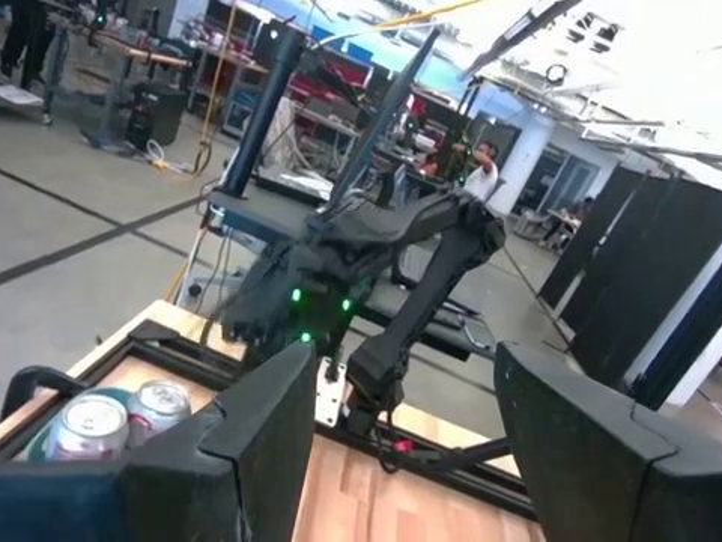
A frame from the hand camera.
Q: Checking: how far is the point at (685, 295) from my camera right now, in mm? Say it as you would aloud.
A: Three thousand one hundred ninety-six millimetres
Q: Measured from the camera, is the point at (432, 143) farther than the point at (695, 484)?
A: Yes
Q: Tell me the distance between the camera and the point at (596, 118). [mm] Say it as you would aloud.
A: Five thousand seventy-four millimetres
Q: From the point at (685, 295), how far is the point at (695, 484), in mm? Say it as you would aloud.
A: Three thousand seven hundred ninety-five millimetres
